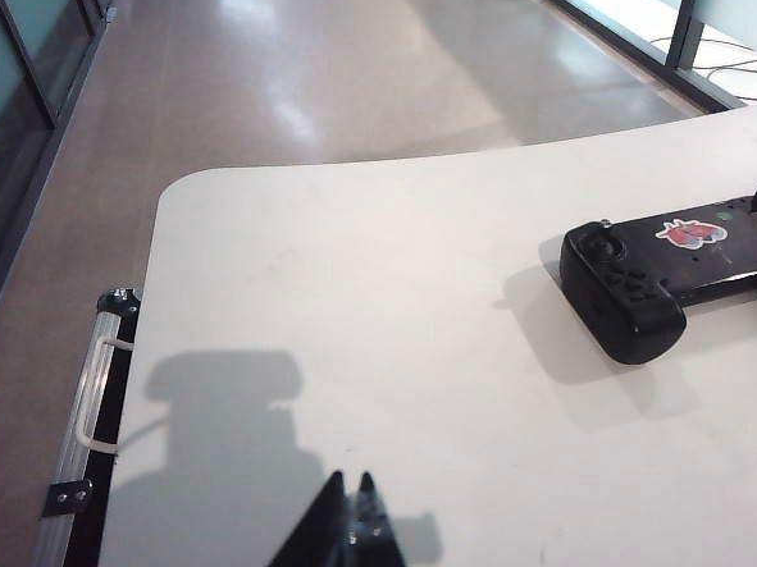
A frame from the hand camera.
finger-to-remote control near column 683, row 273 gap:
36.6 cm
